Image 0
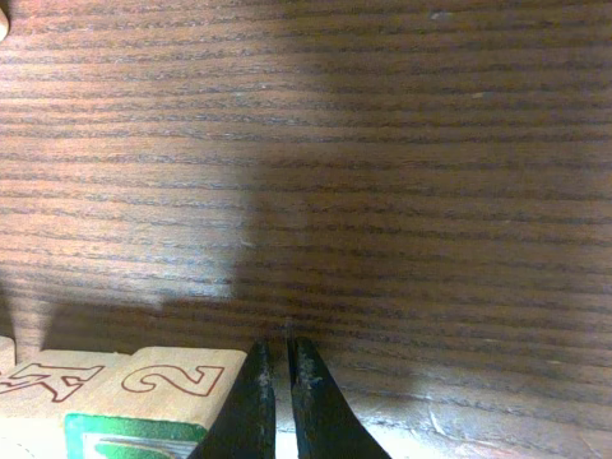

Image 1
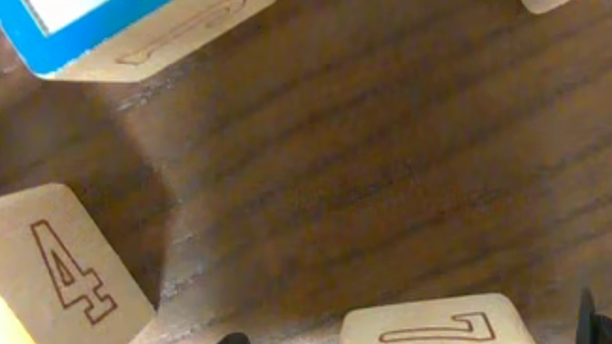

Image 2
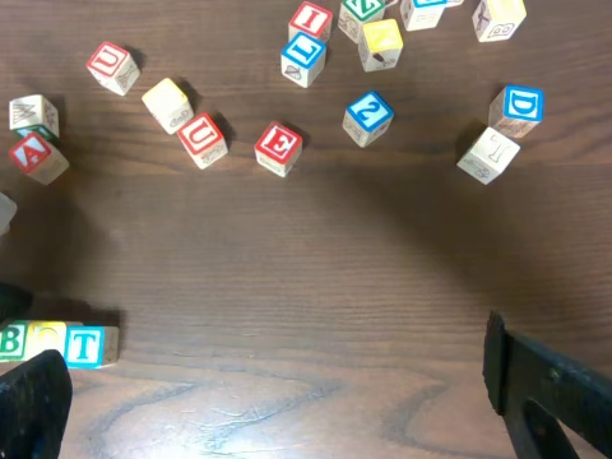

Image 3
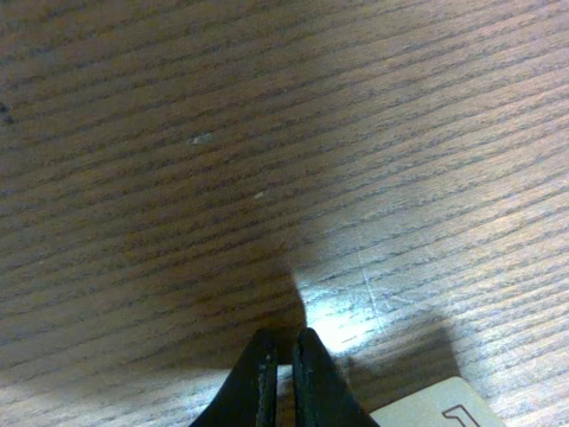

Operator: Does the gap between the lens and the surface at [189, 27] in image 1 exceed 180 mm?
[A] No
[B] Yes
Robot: A
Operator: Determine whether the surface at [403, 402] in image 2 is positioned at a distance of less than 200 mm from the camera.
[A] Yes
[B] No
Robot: B
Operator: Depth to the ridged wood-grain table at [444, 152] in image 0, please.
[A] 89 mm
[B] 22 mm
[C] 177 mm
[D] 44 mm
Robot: A
